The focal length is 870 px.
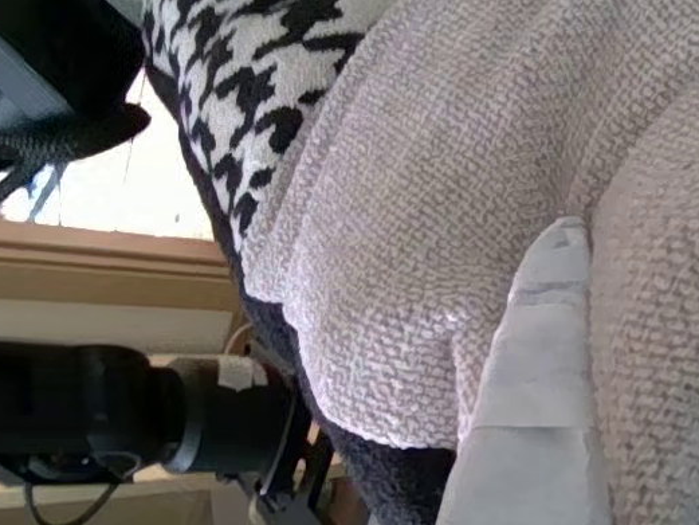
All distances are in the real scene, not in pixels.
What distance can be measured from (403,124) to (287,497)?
54.7 centimetres

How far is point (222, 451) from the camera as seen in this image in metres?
0.647

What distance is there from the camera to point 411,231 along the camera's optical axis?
0.134 metres

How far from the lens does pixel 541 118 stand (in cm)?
12.8

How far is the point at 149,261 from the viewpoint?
1.645 metres

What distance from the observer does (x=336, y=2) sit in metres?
0.191

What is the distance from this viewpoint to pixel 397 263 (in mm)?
132

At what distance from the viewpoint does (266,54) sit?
0.194 meters

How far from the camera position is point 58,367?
0.639 m

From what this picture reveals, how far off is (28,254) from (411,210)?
1.489m

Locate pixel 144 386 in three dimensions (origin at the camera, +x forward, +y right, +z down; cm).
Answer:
(64.7, -13.8, 8.7)

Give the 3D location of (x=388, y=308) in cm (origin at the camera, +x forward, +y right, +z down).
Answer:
(13.0, 0.6, 0.7)

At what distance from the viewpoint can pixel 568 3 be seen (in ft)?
0.431

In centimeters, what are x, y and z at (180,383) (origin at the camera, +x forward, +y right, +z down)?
(65.5, -11.5, 8.6)
